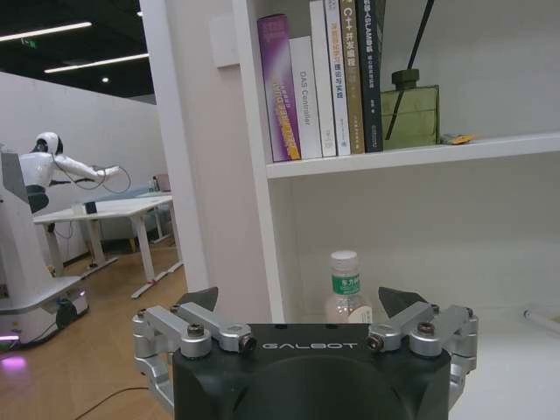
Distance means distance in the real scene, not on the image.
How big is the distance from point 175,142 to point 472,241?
0.638 m

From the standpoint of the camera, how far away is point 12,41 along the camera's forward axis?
18.545 ft

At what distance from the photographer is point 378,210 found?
69.3cm

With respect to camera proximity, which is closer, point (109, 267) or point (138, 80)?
point (109, 267)

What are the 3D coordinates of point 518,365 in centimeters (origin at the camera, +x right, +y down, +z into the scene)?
(37.0, 23.7, 53.4)

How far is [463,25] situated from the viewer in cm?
60.5

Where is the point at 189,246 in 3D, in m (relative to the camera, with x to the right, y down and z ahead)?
(-0.206, 0.072, 0.767)

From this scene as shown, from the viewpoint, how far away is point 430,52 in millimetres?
622

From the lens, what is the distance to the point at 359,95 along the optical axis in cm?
47.8

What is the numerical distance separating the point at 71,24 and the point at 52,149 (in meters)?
4.047

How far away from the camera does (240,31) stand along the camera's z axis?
0.433m

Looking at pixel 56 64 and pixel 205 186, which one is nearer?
pixel 205 186

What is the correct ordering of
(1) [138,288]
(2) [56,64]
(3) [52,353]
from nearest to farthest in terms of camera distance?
1. (3) [52,353]
2. (1) [138,288]
3. (2) [56,64]

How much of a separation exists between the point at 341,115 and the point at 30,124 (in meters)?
4.163

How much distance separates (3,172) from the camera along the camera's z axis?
7.022 feet

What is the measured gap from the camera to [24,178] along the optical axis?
243.4 centimetres

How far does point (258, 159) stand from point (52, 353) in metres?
2.452

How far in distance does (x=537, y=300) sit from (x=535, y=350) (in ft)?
0.525

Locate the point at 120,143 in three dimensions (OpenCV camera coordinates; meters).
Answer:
(-2.297, -0.999, 4.864)

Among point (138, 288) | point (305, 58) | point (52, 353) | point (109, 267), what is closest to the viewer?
point (305, 58)

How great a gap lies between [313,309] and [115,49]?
21.380ft

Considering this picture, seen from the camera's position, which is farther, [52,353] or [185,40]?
[52,353]

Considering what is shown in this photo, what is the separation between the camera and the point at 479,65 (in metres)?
0.615
